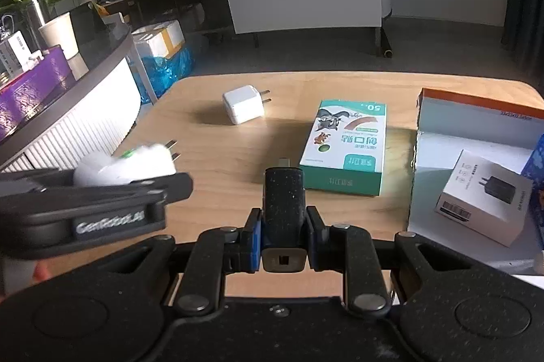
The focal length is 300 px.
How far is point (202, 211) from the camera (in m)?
0.26
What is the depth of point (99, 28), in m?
0.66
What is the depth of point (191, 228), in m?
0.24
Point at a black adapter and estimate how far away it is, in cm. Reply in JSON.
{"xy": [496, 186], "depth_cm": 18.9}
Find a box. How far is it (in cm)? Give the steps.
Position in the image: (343, 155)
Edges: (306, 142), (384, 149)
Size in the image = sqrt((384 - 306)**2 + (149 - 142)**2) = 78 px
Real size ~ 6.6 cm
Depth = focal length * real size / size in the image = 300 * 6.6 / 78 = 25.4 cm
